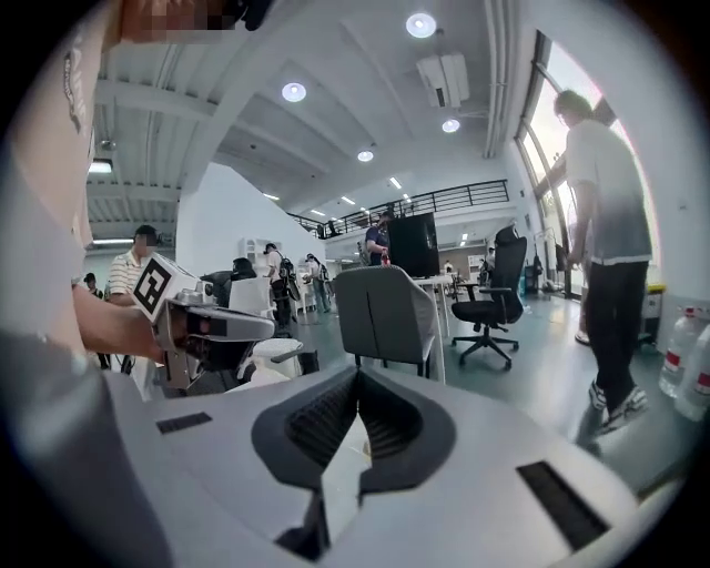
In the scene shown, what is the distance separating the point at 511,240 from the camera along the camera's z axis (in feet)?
3.572

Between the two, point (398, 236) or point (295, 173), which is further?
point (295, 173)

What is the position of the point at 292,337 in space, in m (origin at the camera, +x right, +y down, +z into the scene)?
(-0.990, 0.795, 2.306)

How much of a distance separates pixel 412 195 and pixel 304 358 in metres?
6.372

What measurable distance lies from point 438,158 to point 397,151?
1422 millimetres

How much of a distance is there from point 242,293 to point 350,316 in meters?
1.404

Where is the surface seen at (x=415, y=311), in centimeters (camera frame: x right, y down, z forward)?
(20.4, 9.8, 58.4)

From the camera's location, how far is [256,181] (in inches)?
217.12

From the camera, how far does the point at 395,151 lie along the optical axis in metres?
4.848

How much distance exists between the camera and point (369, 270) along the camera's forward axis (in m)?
0.612

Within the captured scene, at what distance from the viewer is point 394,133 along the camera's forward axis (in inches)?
165.90

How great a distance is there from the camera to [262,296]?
5.071 ft

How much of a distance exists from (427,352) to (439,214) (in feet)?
17.527

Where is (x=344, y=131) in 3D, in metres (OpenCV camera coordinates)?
(-0.472, -4.847, 4.188)

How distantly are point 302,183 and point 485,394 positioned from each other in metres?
8.321

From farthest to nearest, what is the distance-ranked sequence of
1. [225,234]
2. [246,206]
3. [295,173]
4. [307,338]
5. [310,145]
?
[295,173] → [310,145] → [246,206] → [225,234] → [307,338]

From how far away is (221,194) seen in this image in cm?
250.7

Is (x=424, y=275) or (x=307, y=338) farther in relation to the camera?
(x=307, y=338)

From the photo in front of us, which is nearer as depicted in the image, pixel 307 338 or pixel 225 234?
pixel 307 338

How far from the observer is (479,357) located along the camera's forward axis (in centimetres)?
120.6

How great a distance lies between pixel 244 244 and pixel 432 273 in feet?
11.481

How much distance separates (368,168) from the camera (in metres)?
5.489

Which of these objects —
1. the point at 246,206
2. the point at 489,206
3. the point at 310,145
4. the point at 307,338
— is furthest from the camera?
the point at 310,145
